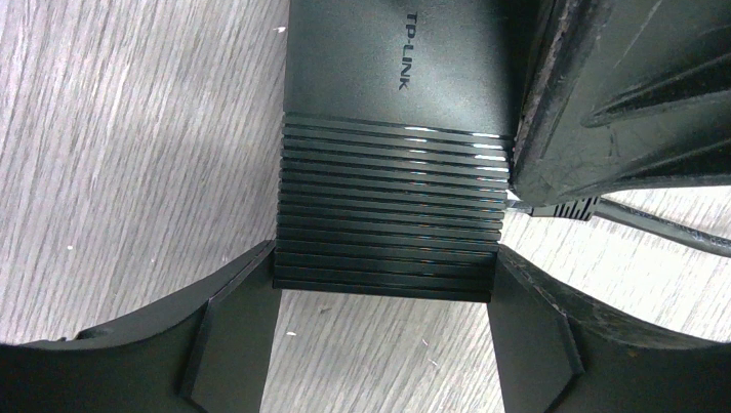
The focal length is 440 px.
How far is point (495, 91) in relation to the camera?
11.8 centimetres

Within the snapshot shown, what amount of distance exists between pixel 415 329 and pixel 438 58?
0.325ft

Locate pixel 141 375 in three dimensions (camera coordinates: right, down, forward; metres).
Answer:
(-0.033, 0.025, 0.067)

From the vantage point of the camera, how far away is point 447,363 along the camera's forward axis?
0.561 ft

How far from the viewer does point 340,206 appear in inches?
4.90

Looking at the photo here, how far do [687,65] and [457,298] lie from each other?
0.08 m

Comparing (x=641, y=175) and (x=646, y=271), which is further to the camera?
(x=646, y=271)

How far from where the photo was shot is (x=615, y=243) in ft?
0.54

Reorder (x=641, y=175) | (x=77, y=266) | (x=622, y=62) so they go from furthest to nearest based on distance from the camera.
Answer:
(x=77, y=266) → (x=641, y=175) → (x=622, y=62)

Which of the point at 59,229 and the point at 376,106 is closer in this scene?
the point at 376,106

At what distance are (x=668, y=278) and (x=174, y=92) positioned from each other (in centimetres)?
19.3

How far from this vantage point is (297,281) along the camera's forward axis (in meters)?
0.13

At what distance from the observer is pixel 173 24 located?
13.5cm

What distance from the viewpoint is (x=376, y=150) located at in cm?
12.0

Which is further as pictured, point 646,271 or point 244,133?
point 646,271

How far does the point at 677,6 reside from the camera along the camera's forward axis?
0.07 m

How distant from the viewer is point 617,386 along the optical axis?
2.36 inches

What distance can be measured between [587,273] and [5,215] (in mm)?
202

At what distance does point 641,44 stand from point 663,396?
64 millimetres

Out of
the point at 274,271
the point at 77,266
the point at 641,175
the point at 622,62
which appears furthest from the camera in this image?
the point at 77,266

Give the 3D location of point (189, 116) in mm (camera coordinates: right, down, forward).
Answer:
(-55, -28, 142)

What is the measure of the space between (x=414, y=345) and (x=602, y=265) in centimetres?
7.8

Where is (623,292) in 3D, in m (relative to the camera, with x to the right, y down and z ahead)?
(0.102, 0.034, 0.169)
